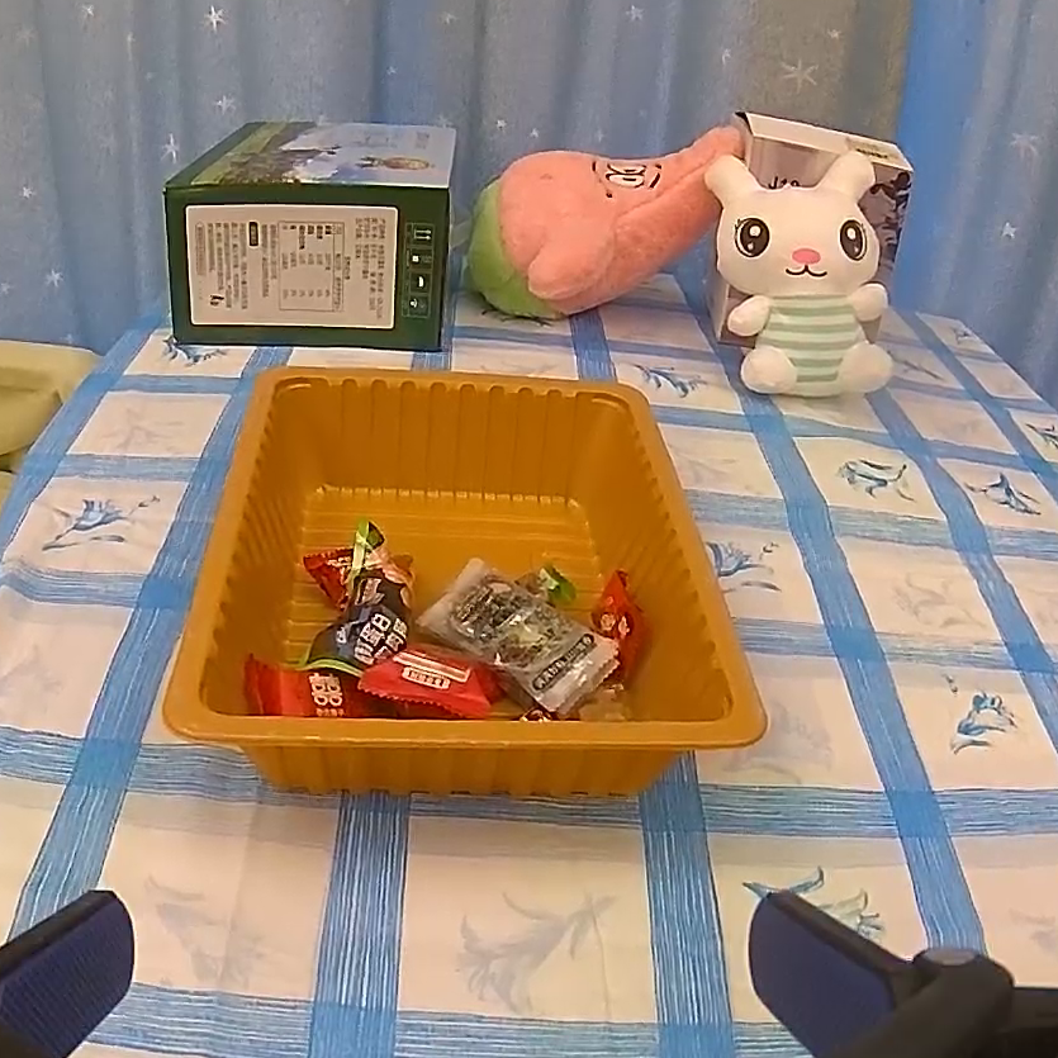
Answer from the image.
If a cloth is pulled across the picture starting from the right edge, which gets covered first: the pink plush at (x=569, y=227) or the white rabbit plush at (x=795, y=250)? the white rabbit plush
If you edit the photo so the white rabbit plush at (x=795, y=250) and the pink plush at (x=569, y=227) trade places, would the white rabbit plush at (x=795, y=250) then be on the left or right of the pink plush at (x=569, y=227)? left
